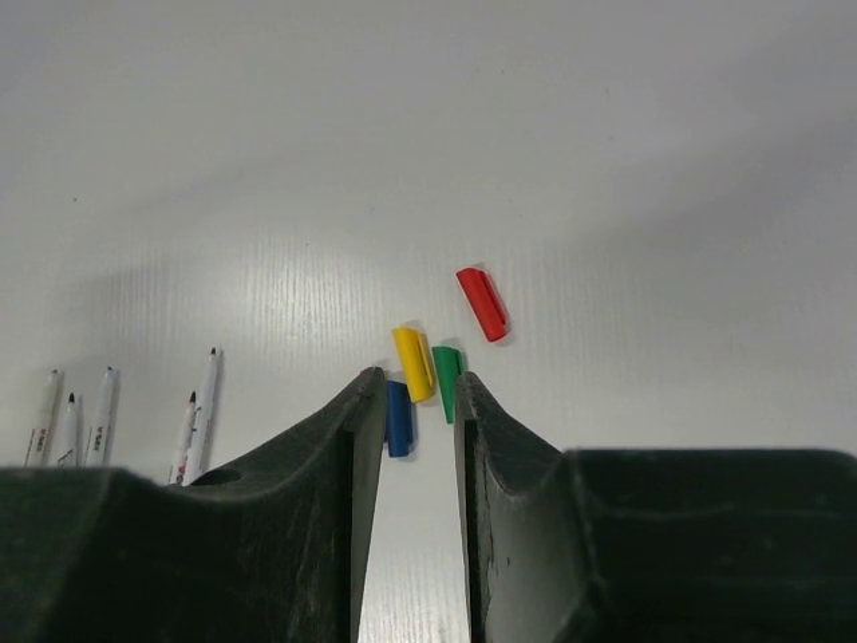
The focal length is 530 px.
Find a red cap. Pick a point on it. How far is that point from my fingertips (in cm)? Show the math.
Where the fingertips would meet: pixel (427, 377), depth ≈ 14.9 cm
Red cap: pixel (477, 287), depth ≈ 28.2 cm
Ahead = object depth − fingertip depth = 28.2 − 14.9 = 13.3 cm
Right of the fingertips ≈ 2.4 cm
Down from the fingertips ≈ -3.3 cm
Straight-line distance = √(ahead² + right² + down²) = √(13.3² + 2.4² + (-3.3)²) = 13.9 cm
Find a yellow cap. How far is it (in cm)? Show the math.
Location: (415, 355)
Edge pixels: (406, 327), (425, 398)
Size in pixels = √((425 − 406)² + (398 − 327)²) = 73 px
True size ≈ 4.0 cm
Depth = focal length × true size ÷ size in pixels = 530 × 4.0 ÷ 73 = 29.0 cm
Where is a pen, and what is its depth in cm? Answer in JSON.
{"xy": [36, 449], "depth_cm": 35.7}
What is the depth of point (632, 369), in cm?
26.1
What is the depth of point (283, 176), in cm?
34.0
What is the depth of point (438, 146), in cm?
31.2
